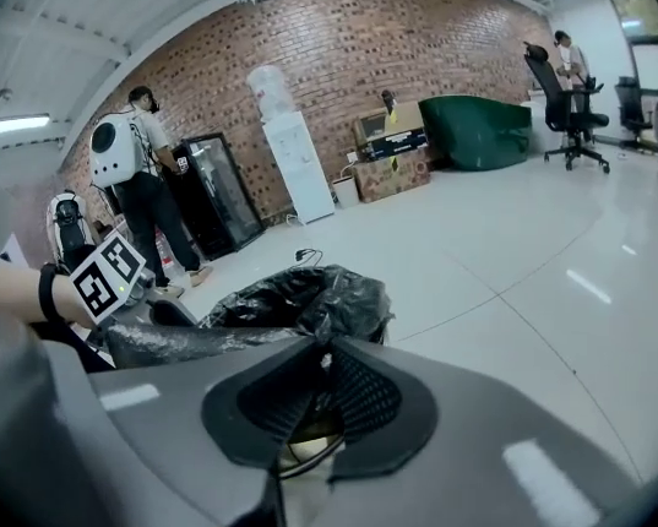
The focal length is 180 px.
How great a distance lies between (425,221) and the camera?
886 millimetres

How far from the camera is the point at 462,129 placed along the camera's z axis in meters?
1.084

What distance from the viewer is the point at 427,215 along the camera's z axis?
933mm

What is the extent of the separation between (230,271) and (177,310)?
1.067 metres

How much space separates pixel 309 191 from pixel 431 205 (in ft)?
2.908

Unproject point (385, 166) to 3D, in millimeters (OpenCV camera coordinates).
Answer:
(452, -767, 1310)

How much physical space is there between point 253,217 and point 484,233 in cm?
178.9

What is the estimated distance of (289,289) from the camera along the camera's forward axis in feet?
0.798

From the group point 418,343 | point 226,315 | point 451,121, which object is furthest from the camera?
point 451,121

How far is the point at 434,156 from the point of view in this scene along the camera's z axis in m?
1.633

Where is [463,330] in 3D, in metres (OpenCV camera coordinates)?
(0.327, 0.168, 0.385)

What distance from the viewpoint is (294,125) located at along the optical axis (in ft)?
3.614

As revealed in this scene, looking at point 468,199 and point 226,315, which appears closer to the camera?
point 226,315

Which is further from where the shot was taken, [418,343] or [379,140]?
[379,140]

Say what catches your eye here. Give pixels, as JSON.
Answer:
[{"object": "backpack", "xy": [117, 151]}]

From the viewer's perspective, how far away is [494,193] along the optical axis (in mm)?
866

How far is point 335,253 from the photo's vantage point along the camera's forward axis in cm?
92.5

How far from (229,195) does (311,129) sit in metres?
0.977
